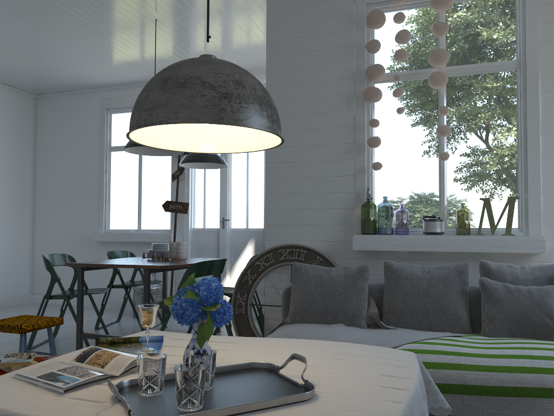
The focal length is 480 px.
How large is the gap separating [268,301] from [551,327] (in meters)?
2.35

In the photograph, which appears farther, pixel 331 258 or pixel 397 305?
pixel 331 258

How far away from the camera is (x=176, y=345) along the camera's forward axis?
2.22 meters

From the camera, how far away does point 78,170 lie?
8.21 metres

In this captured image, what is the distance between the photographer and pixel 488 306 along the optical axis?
332 centimetres

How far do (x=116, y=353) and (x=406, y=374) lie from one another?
3.63 feet

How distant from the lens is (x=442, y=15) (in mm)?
4165

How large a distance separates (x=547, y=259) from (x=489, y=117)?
1249 mm

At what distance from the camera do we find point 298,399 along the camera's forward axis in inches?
57.5

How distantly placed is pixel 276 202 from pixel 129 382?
10.1 feet

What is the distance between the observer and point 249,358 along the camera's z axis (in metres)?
1.98

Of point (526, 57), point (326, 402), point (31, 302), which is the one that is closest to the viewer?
point (326, 402)

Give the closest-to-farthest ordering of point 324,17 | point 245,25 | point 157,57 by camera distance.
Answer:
1. point 324,17
2. point 245,25
3. point 157,57

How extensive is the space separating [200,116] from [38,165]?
7999 mm

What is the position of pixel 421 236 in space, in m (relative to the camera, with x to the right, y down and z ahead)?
(1.20, 0.16, 3.96)

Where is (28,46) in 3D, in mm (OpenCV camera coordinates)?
(-3269, -2238, 6308)

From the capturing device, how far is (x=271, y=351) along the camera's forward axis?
210 centimetres

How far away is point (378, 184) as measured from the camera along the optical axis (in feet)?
14.1

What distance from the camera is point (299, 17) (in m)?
4.54

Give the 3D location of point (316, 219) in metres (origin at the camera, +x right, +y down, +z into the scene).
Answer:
(0.36, 0.03, 4.42)

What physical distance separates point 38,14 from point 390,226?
804 cm

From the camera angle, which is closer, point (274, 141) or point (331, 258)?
point (274, 141)

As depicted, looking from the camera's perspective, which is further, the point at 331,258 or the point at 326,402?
the point at 331,258
